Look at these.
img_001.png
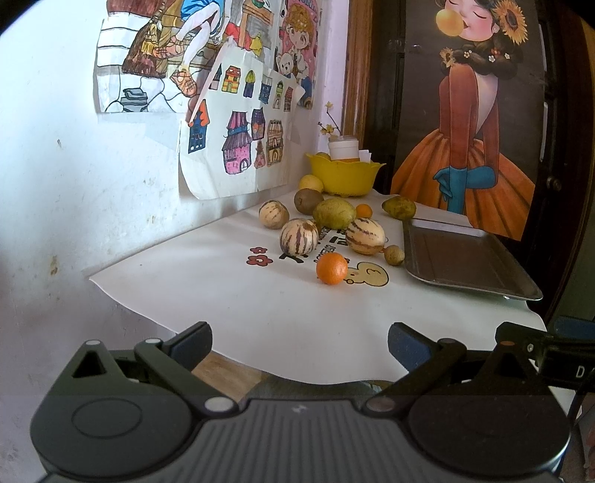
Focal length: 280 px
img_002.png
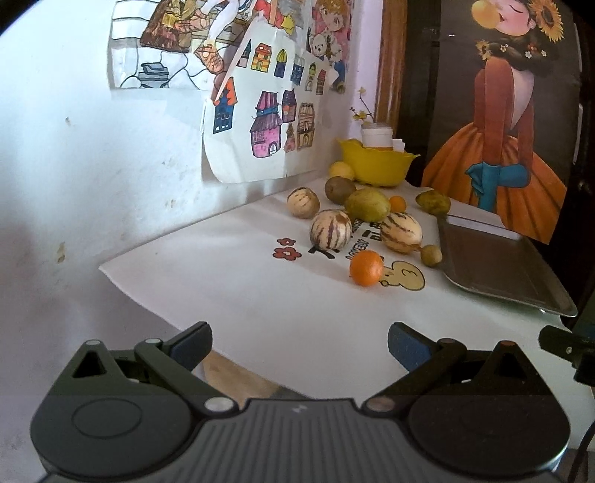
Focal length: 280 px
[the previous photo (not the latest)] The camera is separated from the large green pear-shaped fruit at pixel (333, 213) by 43.9 centimeters.
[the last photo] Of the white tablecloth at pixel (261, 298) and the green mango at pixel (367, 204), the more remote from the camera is the green mango.
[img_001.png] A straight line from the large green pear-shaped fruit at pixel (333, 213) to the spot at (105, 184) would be 33.4 centimeters long.
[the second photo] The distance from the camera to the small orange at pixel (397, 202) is 47.9 centimeters.
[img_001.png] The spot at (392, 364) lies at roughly 18.8 centimeters from the camera.
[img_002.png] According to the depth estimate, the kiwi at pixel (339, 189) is 47.1 centimeters from the camera.
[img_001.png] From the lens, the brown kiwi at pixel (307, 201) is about 50.9 centimeters away.
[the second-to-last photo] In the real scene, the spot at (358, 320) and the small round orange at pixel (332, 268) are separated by 6.4 centimeters, point to point.
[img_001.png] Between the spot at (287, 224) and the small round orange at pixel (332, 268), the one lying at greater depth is the spot at (287, 224).
